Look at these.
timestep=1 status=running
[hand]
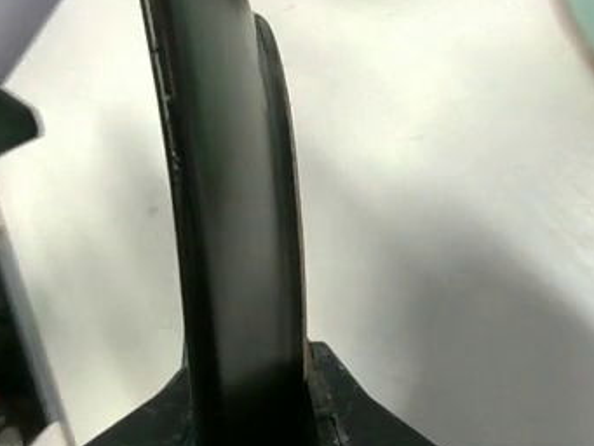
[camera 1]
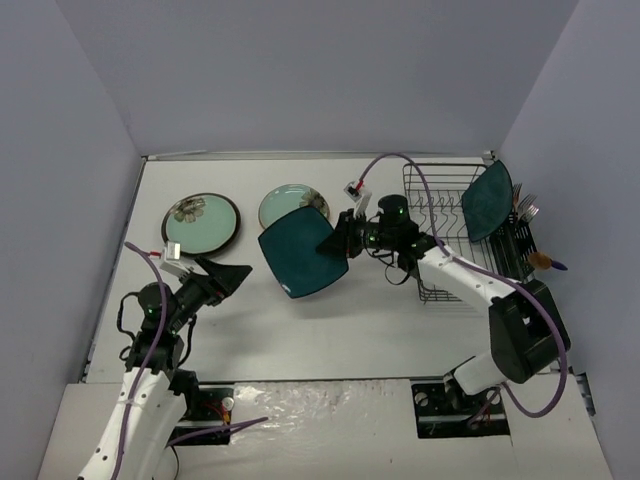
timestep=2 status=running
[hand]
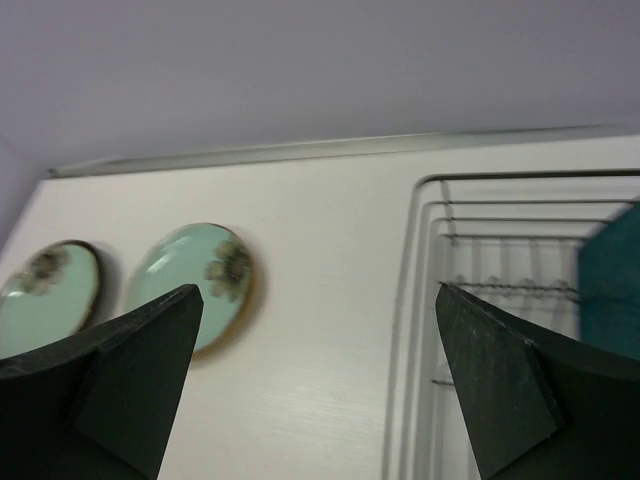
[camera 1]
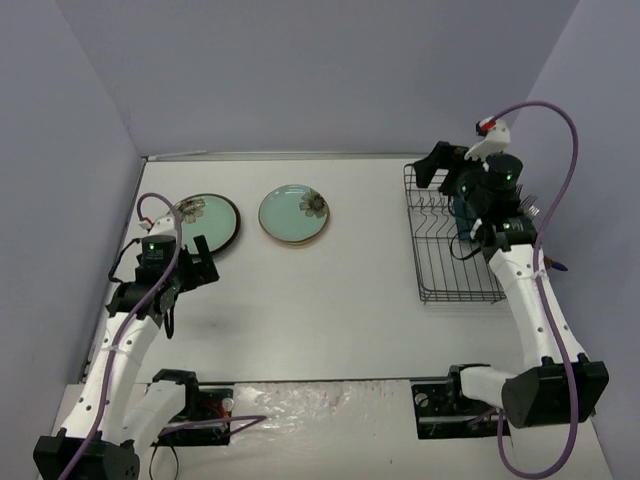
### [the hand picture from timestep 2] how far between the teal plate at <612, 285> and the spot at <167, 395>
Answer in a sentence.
The teal plate at <612, 285> and the spot at <167, 395> are 39.1 cm apart.

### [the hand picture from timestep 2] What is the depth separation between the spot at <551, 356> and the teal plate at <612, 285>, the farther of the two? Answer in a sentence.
The additional distance from the camera to the teal plate at <612, 285>, beyond the spot at <551, 356>, is 27.6 cm.

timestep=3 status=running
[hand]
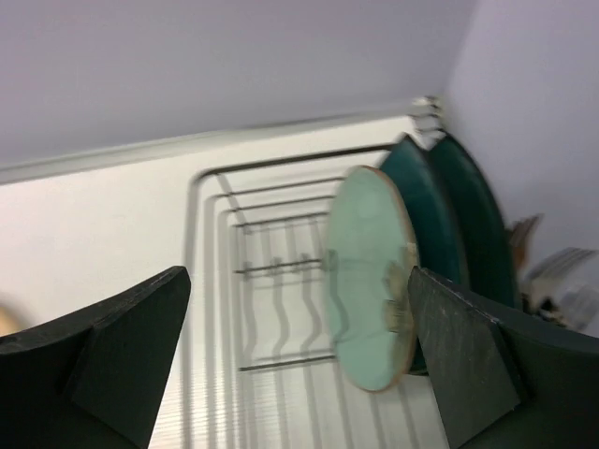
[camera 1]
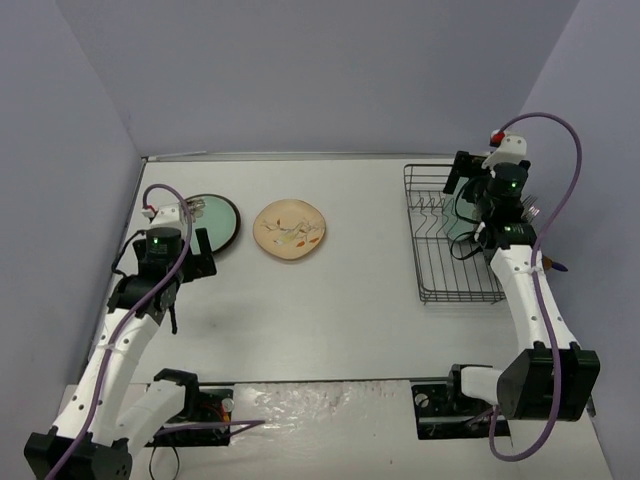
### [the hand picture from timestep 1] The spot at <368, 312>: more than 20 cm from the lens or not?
yes

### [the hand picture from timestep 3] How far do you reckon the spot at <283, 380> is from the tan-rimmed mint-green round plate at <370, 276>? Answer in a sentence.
From the spot at <283, 380> to the tan-rimmed mint-green round plate at <370, 276> it is 16.7 cm.

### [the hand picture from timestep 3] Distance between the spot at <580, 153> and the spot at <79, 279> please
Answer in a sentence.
distance from the spot at <580, 153> to the spot at <79, 279> is roughly 57.1 cm

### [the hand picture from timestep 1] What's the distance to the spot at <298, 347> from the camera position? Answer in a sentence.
The spot at <298, 347> has a depth from the camera of 12.3 cm.

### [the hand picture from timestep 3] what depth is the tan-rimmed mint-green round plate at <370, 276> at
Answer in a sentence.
The tan-rimmed mint-green round plate at <370, 276> appears at a camera distance of 30.5 cm.

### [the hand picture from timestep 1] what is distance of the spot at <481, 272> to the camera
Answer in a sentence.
From the lens, the spot at <481, 272> is about 30.6 cm away.

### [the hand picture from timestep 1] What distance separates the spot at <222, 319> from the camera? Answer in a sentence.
The spot at <222, 319> lies at roughly 8.7 cm from the camera.

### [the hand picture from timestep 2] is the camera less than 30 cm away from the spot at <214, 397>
no

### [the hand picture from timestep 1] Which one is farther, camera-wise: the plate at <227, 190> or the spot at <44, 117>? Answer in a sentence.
Of the plate at <227, 190> and the spot at <44, 117>, the one farther from the camera is the spot at <44, 117>.

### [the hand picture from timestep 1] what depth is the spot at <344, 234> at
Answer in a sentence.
Seen from the camera, the spot at <344, 234> lies at a depth of 35.7 cm.

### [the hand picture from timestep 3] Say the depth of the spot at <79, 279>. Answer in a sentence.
Seen from the camera, the spot at <79, 279> lies at a depth of 46.7 cm.

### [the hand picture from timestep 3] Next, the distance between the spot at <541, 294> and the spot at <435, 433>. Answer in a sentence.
A straight line from the spot at <541, 294> to the spot at <435, 433> would be 17.3 cm long.

